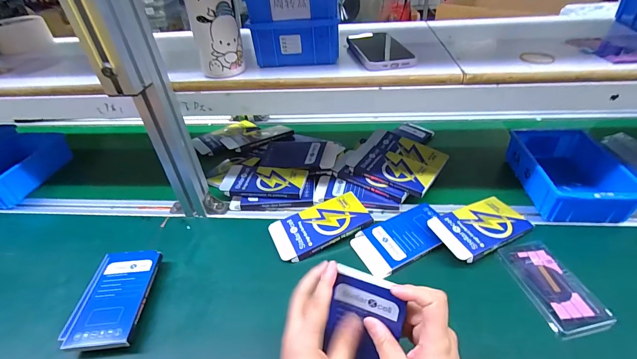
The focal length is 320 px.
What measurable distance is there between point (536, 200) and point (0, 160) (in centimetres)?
106.9

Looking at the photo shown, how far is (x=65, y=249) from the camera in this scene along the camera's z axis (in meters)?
0.52

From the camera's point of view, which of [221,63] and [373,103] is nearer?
[221,63]

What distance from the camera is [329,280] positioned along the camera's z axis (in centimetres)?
31.4

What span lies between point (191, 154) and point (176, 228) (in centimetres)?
13.9

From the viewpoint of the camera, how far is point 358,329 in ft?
1.04

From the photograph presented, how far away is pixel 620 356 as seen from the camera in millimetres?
524

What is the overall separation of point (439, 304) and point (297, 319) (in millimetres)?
136

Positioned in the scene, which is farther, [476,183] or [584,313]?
[476,183]

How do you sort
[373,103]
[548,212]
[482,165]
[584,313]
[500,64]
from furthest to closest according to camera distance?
1. [373,103]
2. [482,165]
3. [548,212]
4. [500,64]
5. [584,313]

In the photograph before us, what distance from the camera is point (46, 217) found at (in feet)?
1.95

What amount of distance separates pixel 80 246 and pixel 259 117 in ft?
1.58

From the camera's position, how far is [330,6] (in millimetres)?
436

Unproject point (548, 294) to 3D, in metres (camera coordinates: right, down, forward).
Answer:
(0.298, 0.148, 0.414)

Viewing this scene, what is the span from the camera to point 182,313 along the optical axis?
1.414ft

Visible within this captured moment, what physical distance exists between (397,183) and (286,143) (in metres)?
0.24

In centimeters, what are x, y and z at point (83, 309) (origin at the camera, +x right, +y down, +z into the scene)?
(-30.6, 16.9, 41.8)

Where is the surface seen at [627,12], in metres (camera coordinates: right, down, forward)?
(0.532, -0.288, 0.549)

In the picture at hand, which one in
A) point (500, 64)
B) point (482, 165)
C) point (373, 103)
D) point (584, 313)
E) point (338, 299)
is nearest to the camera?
point (338, 299)

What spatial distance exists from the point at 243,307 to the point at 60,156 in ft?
1.95

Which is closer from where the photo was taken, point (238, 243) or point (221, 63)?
point (221, 63)

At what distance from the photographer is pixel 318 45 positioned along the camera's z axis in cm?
46.3

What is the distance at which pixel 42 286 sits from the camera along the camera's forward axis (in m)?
0.48
